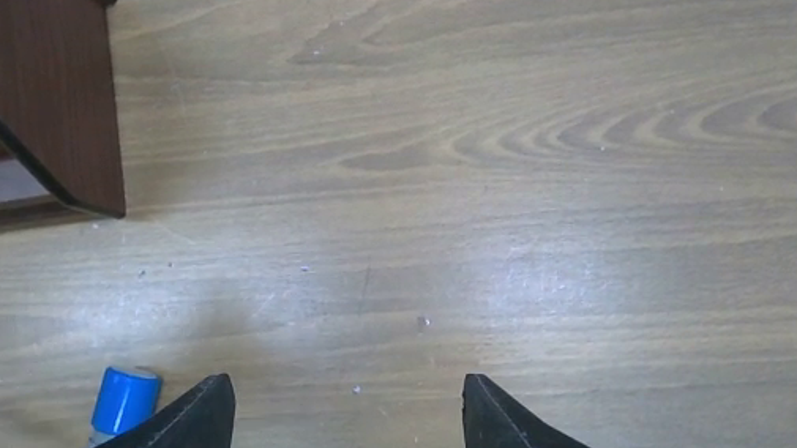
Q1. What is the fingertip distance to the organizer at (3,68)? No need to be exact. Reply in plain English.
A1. Straight-line range from the fingertips to the organizer at (3,68): 21 cm.

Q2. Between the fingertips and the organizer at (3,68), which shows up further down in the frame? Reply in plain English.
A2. The fingertips are further down in the frame.

